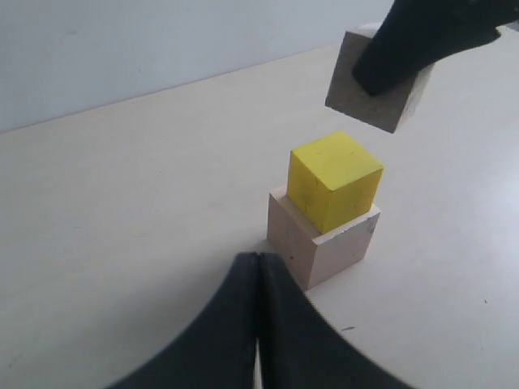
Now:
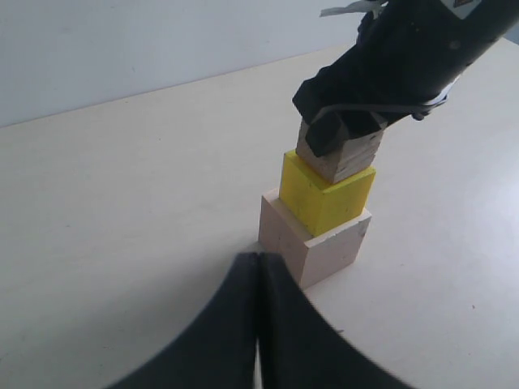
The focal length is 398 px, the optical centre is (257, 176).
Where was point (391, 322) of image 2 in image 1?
[402, 318]
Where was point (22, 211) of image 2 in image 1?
[32, 212]
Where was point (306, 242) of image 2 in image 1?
[314, 239]
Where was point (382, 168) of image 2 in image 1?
[390, 165]
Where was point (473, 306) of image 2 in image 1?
[486, 301]
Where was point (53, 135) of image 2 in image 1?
[61, 137]
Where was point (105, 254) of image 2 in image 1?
[115, 254]
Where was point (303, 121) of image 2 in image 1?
moved
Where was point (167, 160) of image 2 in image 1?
[174, 159]
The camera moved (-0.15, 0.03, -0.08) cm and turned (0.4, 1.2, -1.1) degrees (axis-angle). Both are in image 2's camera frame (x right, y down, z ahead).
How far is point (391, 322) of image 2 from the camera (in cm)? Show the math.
In image 1: (402, 318)
Lens distortion: small
Corrected for the turn = (402, 318) rotated by (-0.4, -1.2, 1.1) degrees = (390, 323)
Parallax in x = 390 - 391 = -1 px, too small to triangulate
Depth by eye ≈ 40.0 cm
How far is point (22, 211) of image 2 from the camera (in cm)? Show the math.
In image 1: (32, 212)
Lens distortion: small
Corrected for the turn = (32, 212) rotated by (-0.4, -1.2, 1.1) degrees = (20, 211)
Parallax in x = 20 - 22 = -2 px, too small to triangulate
Depth by eye ≈ 47.2 cm
